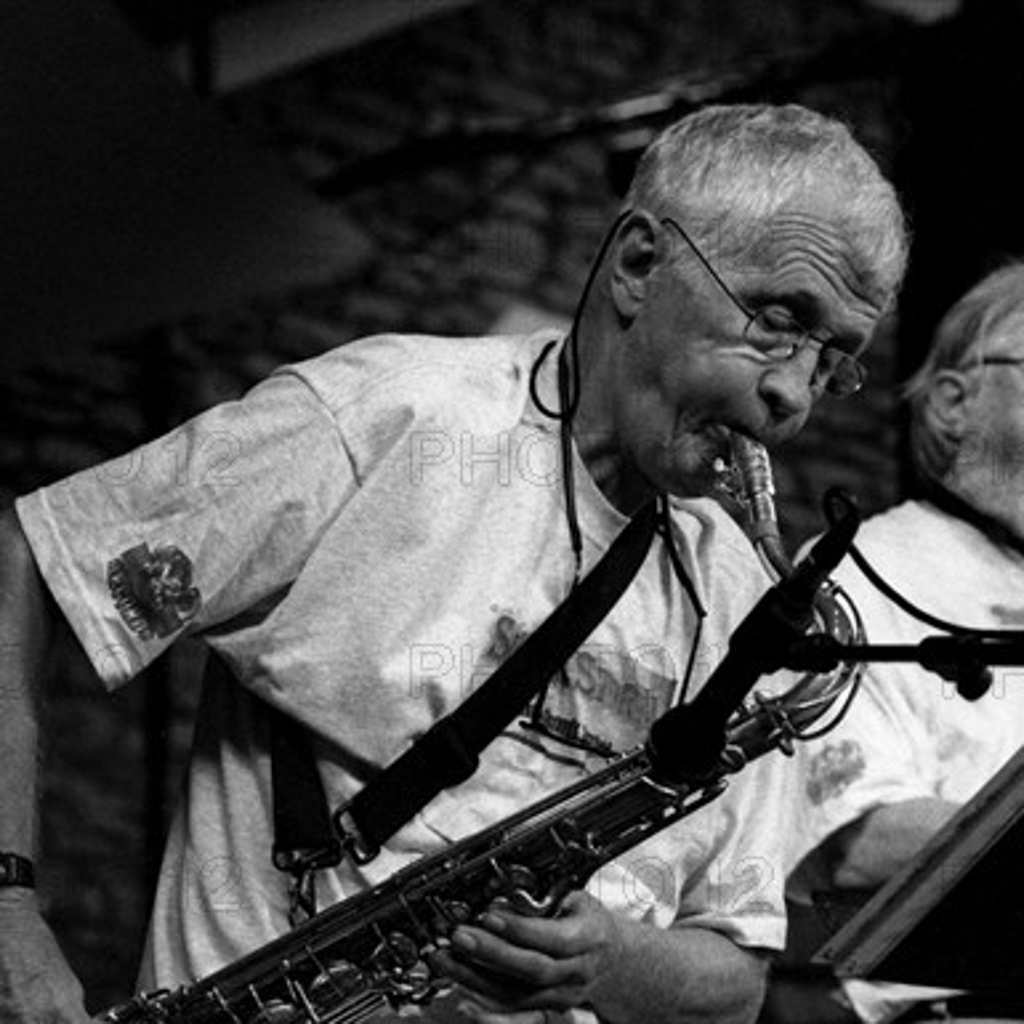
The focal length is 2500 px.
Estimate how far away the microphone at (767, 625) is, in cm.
215.0
